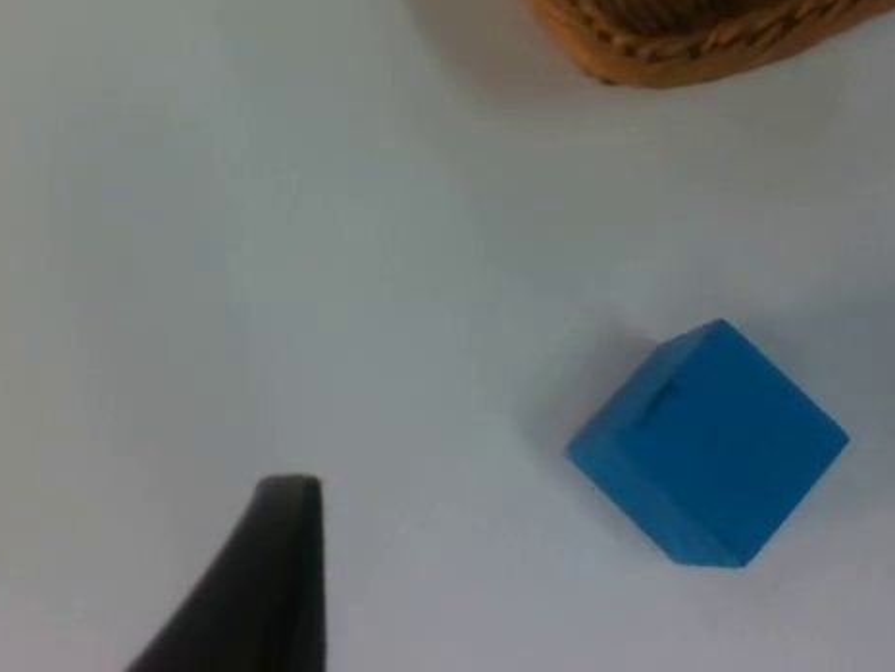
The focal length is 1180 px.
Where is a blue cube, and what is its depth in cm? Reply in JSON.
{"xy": [709, 445], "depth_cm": 32.4}
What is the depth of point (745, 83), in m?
0.411
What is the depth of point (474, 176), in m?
0.392
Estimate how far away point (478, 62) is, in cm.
40.4
